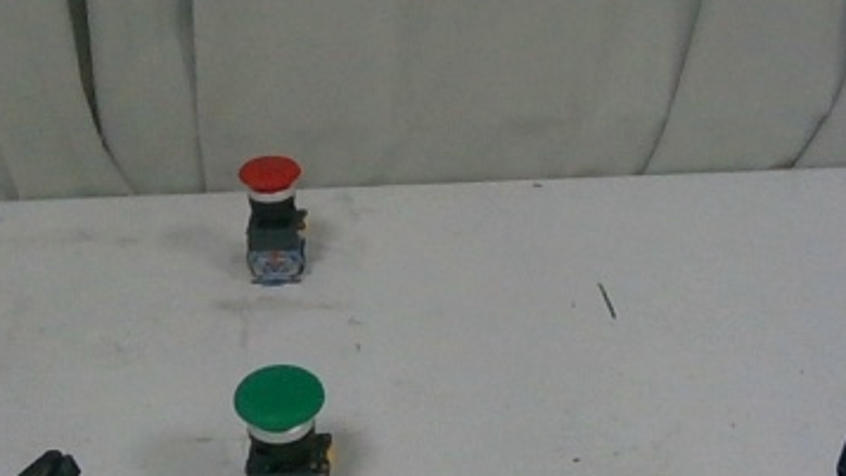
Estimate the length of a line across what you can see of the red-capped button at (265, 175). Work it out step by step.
Physical size ≈ 3.6 cm
Opposite edges: (240, 175), (299, 175)
Apparent size = 299 − 240 = 59 px
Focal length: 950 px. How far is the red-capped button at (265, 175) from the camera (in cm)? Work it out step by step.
Depth = focal length × physical size ÷ apparent size = 950 × 3.6 ÷ 59 = 58.0 cm
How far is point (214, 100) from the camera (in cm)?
65.3
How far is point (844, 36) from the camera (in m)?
0.643
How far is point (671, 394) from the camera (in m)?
0.504
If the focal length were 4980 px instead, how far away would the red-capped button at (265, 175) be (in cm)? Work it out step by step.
Depth = focal length × physical size ÷ apparent size = 4980 × 3.6 ÷ 59 = 303.9 cm
